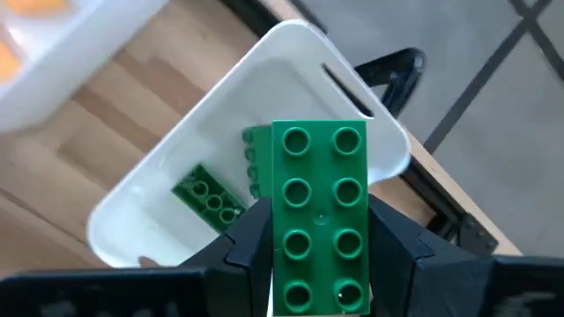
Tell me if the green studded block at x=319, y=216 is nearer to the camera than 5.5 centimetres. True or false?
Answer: false
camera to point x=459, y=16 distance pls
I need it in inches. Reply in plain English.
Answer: The range from the camera to point x=459, y=16 is 49.6 inches.
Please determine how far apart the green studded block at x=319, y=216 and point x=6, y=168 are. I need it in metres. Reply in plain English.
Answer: Between the green studded block at x=319, y=216 and point x=6, y=168, the distance is 0.266 metres.
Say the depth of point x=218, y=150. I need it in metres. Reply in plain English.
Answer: From where the picture was taken, point x=218, y=150 is about 0.259 metres away.
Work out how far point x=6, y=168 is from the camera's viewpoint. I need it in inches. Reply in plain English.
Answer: The distance from the camera to point x=6, y=168 is 8.7 inches.
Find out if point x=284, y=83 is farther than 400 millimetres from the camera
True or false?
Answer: false
